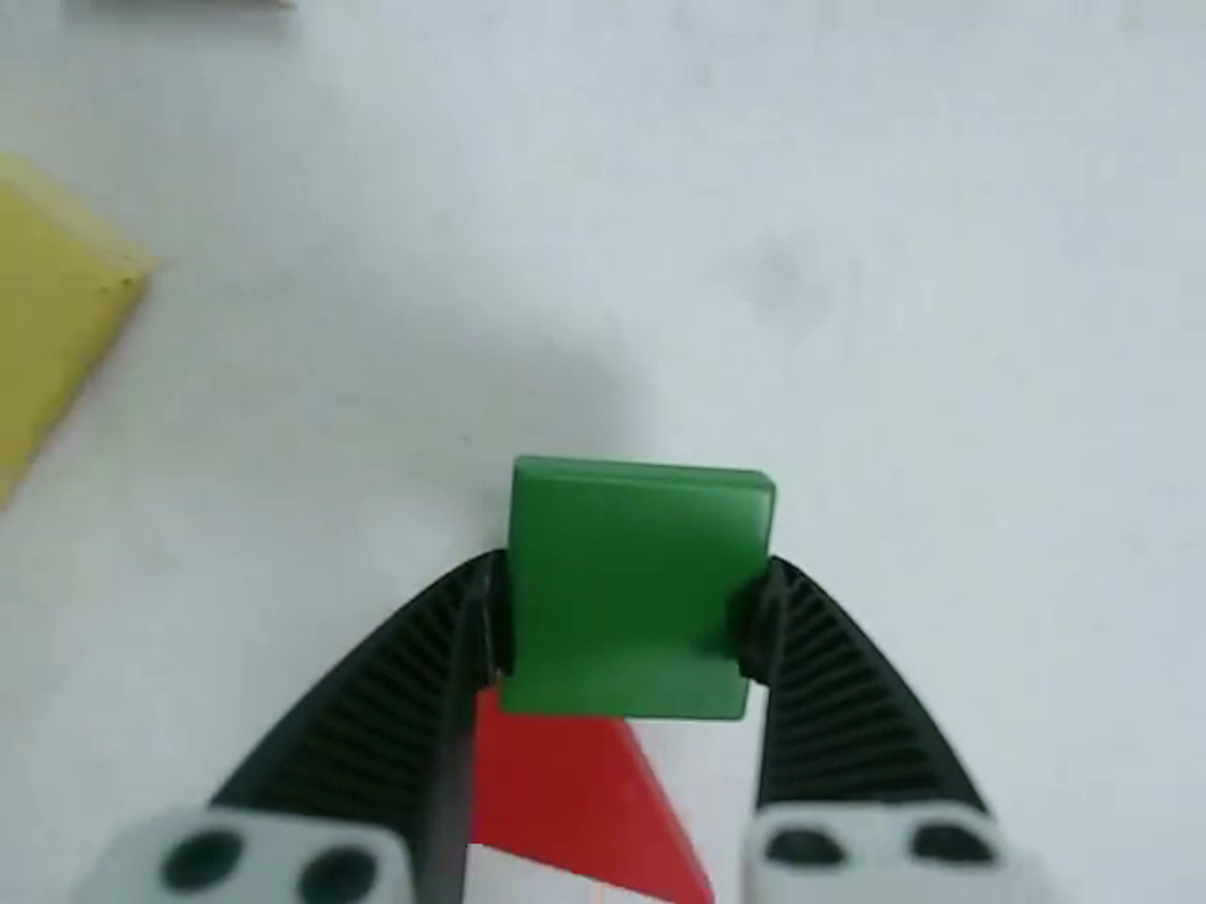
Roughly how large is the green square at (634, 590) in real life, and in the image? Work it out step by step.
True size: about 3.1 cm
Endpoints: (513, 583), (730, 597)
Apparent size = sqrt((730 - 513)^2 + (597 - 583)^2) = 217 px
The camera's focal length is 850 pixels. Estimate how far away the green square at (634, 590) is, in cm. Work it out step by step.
Distance from the camera = focal length * true size / apparent size = 850 * 3.1 / 217 = 12.1 cm
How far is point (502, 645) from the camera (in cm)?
11.9
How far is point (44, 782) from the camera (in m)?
0.176
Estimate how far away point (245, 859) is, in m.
0.070
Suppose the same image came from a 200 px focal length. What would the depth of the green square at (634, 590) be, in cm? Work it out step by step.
Distance from the camera = focal length * true size / apparent size = 200 * 3.1 / 217 = 2.9 cm
